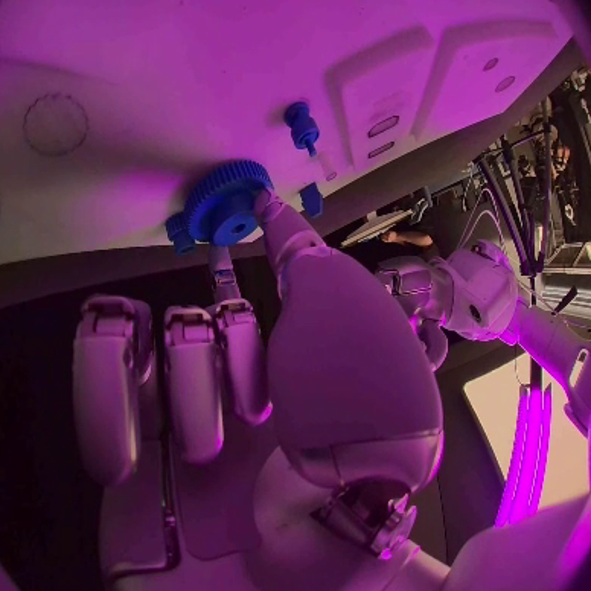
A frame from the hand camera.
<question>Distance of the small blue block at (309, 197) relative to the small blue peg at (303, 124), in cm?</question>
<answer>It comes to 10.4 cm.</answer>
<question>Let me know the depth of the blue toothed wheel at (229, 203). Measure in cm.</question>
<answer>Roughly 11.1 cm from the viewpoint.</answer>
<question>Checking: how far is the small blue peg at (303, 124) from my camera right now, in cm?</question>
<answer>Close to 8.5 cm.</answer>
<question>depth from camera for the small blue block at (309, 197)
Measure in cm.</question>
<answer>It's roughly 18.8 cm from the lens.</answer>
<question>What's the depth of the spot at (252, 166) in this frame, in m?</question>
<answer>I'd estimate 0.110 m.</answer>
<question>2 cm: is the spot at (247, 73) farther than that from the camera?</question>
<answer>Yes</answer>
